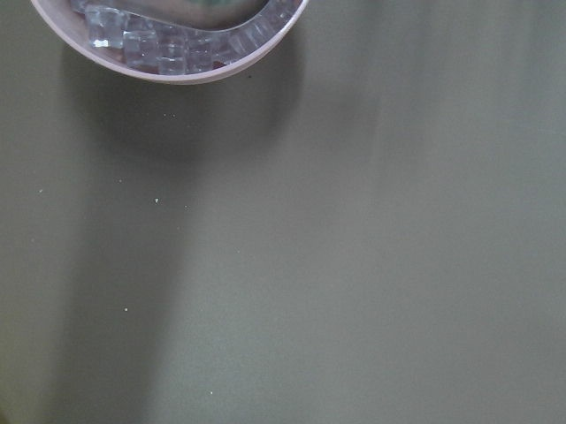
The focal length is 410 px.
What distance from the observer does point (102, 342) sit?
355 millimetres

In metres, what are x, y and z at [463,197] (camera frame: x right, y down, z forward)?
(0.159, -0.012, 0.363)

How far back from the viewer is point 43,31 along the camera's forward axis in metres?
0.344

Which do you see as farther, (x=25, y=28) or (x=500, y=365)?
(x=500, y=365)

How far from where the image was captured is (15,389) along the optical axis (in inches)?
13.92

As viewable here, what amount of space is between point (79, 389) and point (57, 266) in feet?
0.358

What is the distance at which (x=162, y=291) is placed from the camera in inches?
14.02

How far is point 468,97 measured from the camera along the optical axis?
0.360 meters

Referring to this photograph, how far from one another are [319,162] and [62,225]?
22.8 cm

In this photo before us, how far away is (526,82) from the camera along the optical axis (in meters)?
0.361

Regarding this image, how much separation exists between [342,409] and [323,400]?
19 millimetres

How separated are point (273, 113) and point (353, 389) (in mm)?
254

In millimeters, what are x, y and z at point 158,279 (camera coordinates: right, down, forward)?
(-109, 60, 356)

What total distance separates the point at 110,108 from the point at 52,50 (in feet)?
0.222

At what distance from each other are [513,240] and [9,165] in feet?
1.458

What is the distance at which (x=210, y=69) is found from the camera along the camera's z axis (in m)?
0.304

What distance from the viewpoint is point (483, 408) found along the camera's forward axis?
14.55 inches

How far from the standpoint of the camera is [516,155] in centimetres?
36.3

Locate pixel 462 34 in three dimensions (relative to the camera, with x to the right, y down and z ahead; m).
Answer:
(0.156, -0.155, 0.358)
